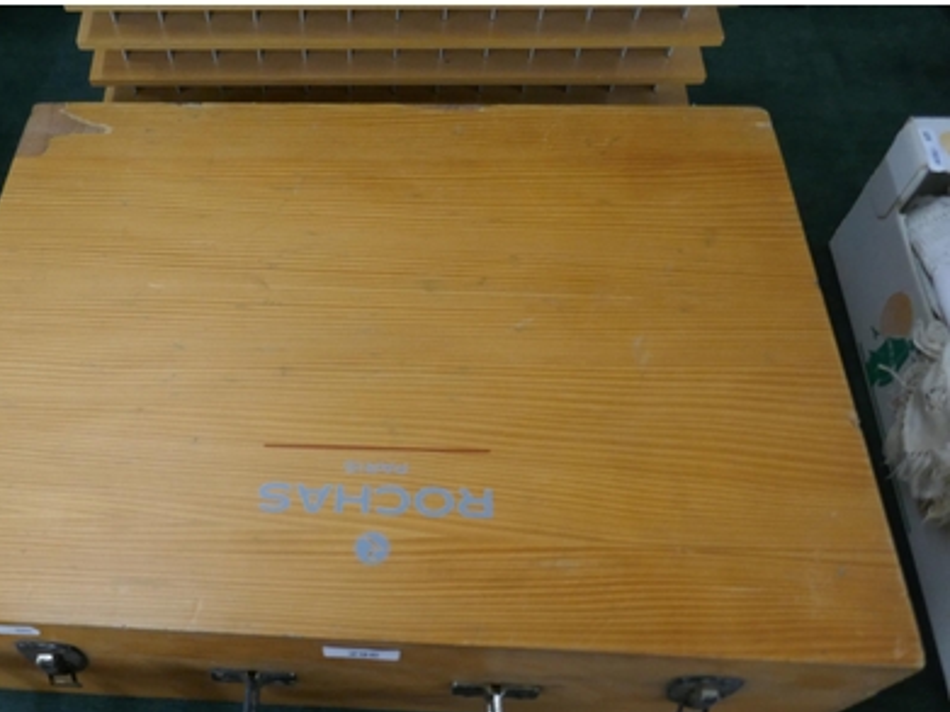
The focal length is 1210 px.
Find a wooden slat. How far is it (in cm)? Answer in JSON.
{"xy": [404, 27], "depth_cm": 68.3}
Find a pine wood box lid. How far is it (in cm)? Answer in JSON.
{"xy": [402, 390], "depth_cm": 59.8}
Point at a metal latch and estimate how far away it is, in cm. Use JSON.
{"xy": [700, 693], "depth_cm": 56.2}
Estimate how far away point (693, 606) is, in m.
0.541
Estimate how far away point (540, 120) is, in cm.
67.8
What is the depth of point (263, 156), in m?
0.674
